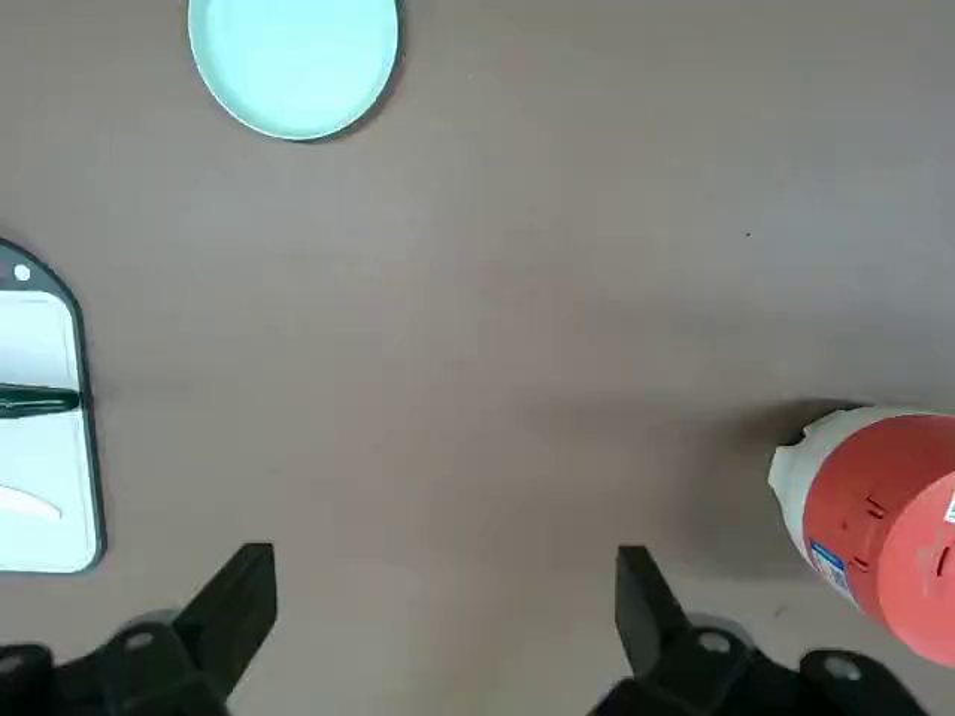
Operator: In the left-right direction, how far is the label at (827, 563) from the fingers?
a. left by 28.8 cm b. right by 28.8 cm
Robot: b. right by 28.8 cm
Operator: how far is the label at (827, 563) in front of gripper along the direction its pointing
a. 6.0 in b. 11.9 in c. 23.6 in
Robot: b. 11.9 in
